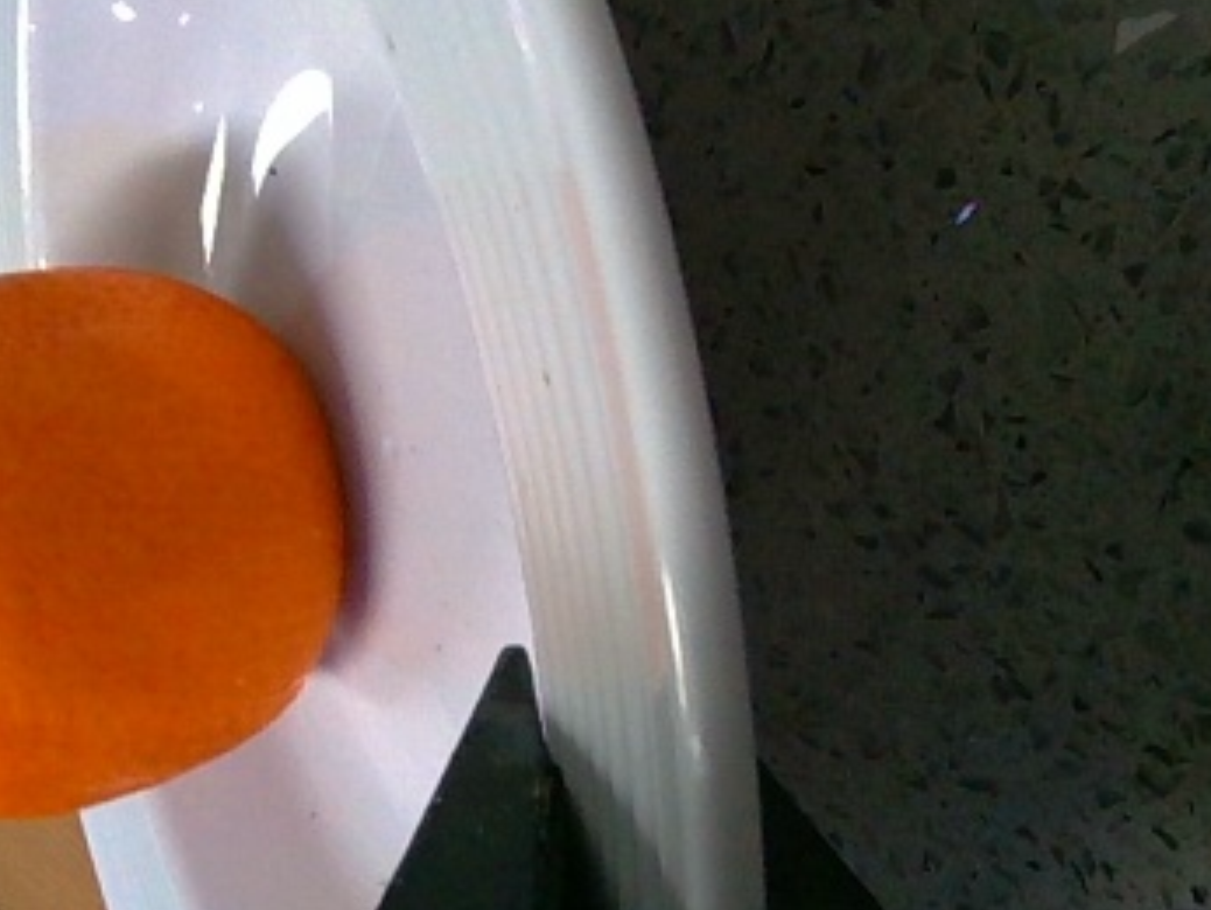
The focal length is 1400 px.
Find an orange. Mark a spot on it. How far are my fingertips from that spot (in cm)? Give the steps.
Where the fingertips would meet: at (549, 688), depth ~ 10.0 cm
Orange: at (57, 533), depth ~ 14.7 cm
Ahead = object depth - fingertip depth = 14.7 - 10.0 = 4.7 cm
Right of the fingertips ~ -4.8 cm
Down from the fingertips ~ -0.6 cm
Distance = sqrt(ahead**2 + right**2 + down**2) = sqrt(4.7**2 + (-4.8)**2 + (-0.6)**2) = 6.7 cm
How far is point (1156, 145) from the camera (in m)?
0.106
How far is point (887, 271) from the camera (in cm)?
12.8
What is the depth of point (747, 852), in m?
0.064
